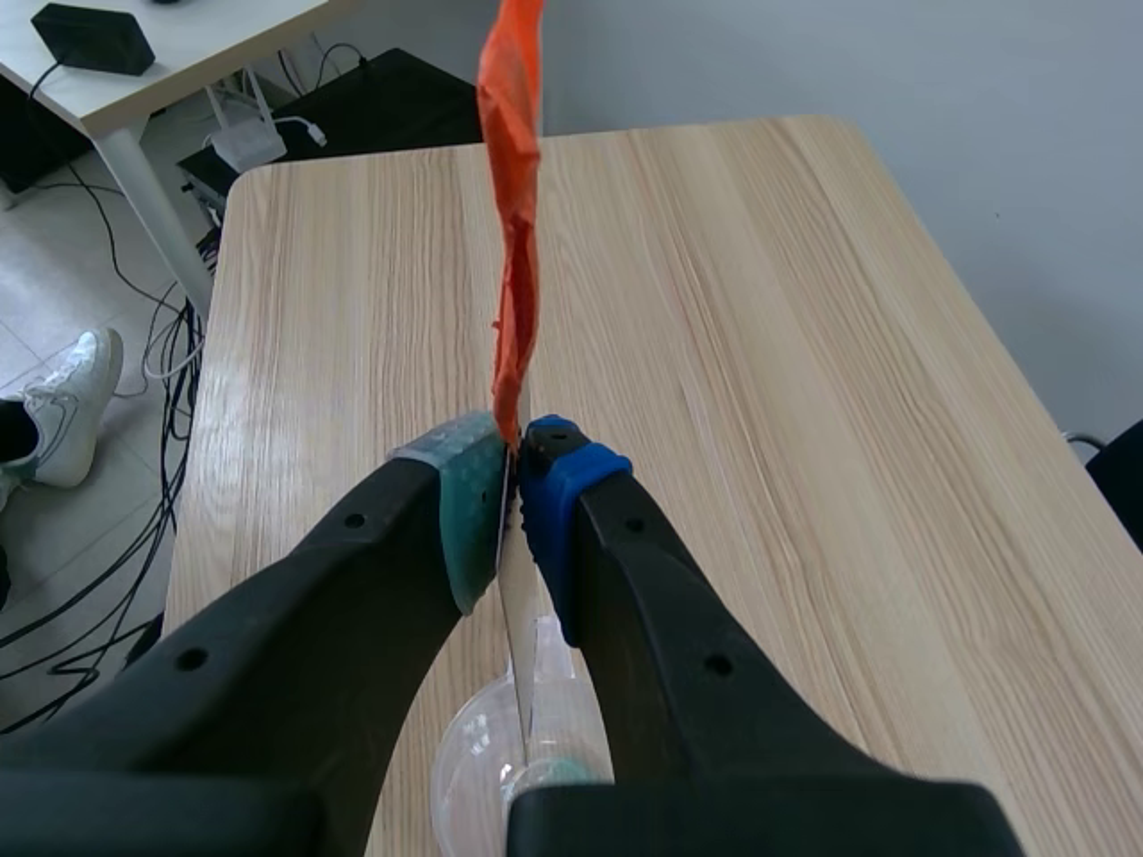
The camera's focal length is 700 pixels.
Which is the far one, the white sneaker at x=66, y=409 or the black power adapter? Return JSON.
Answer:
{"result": "white sneaker"}
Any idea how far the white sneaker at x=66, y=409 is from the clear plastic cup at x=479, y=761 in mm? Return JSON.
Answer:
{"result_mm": 1359}
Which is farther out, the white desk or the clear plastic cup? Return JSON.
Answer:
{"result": "white desk"}
